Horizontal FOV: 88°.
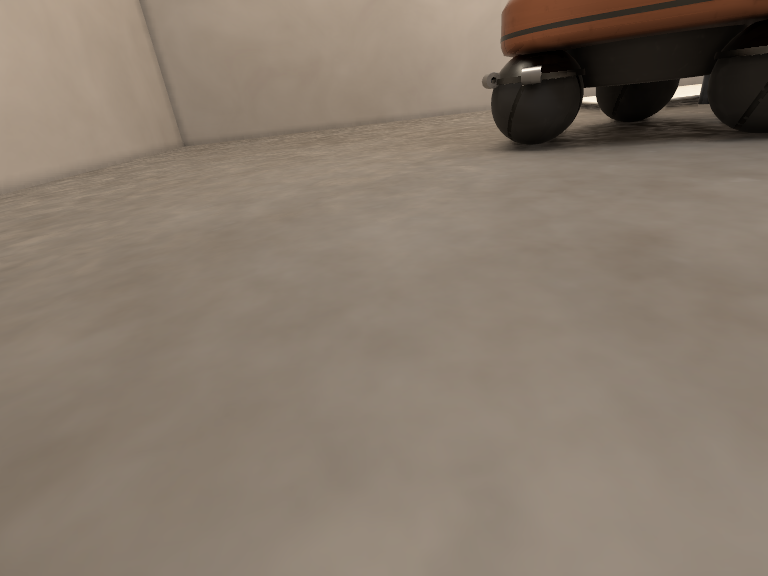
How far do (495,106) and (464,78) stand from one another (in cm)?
144.0

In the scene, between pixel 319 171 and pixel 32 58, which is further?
pixel 32 58

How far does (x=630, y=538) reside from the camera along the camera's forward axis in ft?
0.374

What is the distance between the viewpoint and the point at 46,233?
1.833ft

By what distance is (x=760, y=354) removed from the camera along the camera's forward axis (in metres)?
0.177

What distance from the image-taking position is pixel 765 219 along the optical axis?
319 millimetres

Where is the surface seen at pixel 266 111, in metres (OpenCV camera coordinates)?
(-0.598, -0.899, 2.042)

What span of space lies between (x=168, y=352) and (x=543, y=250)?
0.269 meters

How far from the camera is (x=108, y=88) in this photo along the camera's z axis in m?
1.526

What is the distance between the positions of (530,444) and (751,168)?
20.73 inches

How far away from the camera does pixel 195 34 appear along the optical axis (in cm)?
188.8

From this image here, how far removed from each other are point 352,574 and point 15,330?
12.12 inches

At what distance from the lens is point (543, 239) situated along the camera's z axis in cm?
33.2

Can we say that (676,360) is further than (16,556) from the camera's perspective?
Yes

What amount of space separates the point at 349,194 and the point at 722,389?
0.486 m

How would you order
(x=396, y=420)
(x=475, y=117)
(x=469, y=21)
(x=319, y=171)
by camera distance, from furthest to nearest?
(x=469, y=21), (x=475, y=117), (x=319, y=171), (x=396, y=420)

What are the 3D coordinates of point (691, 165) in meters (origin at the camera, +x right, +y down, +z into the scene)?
(0.391, -0.156, 0.509)

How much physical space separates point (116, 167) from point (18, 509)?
5.142 feet

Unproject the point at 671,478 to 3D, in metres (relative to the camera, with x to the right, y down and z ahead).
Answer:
(0.092, 0.061, 0.129)

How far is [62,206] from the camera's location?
2.481 feet

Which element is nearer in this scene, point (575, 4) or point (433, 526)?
point (433, 526)

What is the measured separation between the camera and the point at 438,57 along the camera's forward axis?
197.6cm

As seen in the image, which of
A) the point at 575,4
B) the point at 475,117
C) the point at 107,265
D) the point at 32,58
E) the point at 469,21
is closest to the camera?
the point at 107,265
